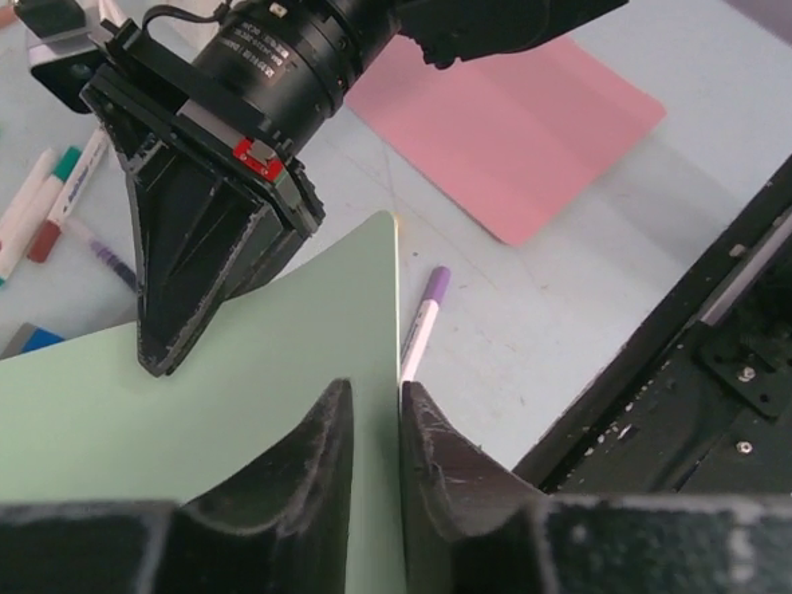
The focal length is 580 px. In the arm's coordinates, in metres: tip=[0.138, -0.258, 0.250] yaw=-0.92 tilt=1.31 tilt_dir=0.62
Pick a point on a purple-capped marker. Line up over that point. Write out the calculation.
Purple-capped marker: pixel (438, 280)
Spot straight below the gripper: (341, 505)
Offset right in the image ≈ 0.068 m
Offset up in the image ≈ 0.158 m
Image right, in the arm's axes = (cos(yaw), sin(yaw)) = (cos(-0.92), sin(-0.92)) = (0.606, -0.796)
Image up, in the arm's axes = (-sin(yaw), cos(yaw)) = (0.796, 0.606)
Move = offset right × image right + offset up × image up = 0.068 × (0.606, -0.796) + 0.158 × (0.796, 0.606) = (0.167, 0.042) m
New position = tip + move = (0.138, -0.258) + (0.167, 0.042) = (0.305, -0.216) m
Distance to move = √(0.167² + 0.042²) = 0.172 m
Already lined up (within 0.02 m)? 0.172 ≥ 0.02, so no
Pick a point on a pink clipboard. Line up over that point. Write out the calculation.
Pink clipboard: pixel (513, 124)
Spot straight below the gripper: (341, 505)
Offset right in the image ≈ 0.142 m
Offset up in the image ≈ 0.317 m
Image right, in the arm's axes = (cos(yaw), sin(yaw)) = (cos(-0.92), sin(-0.92)) = (0.606, -0.796)
Image up, in the arm's axes = (-sin(yaw), cos(yaw)) = (0.796, 0.606)
Move = offset right × image right + offset up × image up = 0.142 × (0.606, -0.796) + 0.317 × (0.796, 0.606) = (0.338, 0.079) m
New position = tip + move = (0.138, -0.258) + (0.338, 0.079) = (0.476, -0.179) m
Distance to move = √(0.338² + 0.079²) = 0.347 m
Already lined up (within 0.02 m)? 0.347 ≥ 0.02, so no
